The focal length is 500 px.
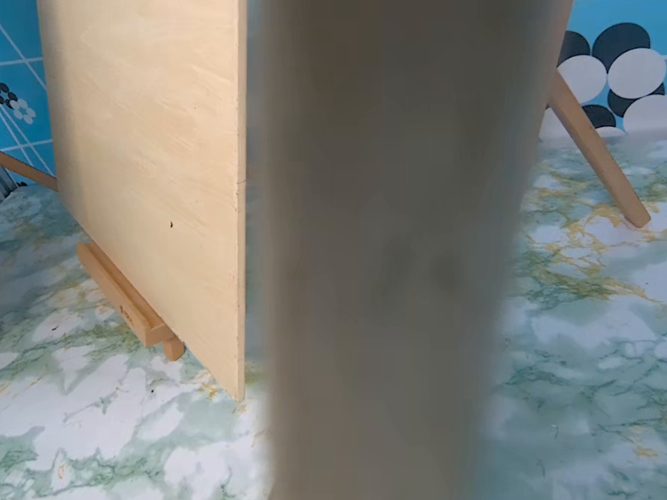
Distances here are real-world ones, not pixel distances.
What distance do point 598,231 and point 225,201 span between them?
34.7cm

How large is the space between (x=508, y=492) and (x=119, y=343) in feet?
1.21

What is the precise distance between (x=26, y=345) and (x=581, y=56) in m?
0.67

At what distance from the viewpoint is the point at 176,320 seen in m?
0.42

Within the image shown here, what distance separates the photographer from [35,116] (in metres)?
0.77

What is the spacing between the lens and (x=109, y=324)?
533mm

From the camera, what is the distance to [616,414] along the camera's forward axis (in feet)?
1.19

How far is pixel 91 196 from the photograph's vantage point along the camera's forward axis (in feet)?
1.73

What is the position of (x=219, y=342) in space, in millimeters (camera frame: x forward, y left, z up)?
(371, 82, -59)

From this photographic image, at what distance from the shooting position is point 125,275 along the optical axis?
496mm

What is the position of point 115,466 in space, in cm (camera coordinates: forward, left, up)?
(41.9, 17.4, -15.7)

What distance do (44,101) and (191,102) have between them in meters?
0.57

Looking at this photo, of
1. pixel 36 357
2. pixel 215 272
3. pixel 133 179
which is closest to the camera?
pixel 215 272

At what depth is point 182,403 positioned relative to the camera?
1.461 feet

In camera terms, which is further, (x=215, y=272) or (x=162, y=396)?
(x=162, y=396)

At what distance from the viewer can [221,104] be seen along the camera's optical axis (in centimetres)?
29.5

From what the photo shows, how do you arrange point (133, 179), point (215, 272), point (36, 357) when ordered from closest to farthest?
point (215, 272)
point (133, 179)
point (36, 357)

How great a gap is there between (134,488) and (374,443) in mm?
413

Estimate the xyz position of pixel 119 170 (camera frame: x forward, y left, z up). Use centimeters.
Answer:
(44.8, 19.8, 7.0)

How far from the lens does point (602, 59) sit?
1.740 feet

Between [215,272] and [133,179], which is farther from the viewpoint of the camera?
[133,179]

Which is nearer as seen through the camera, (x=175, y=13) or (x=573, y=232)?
(x=175, y=13)

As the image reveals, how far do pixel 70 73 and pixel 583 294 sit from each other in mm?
535
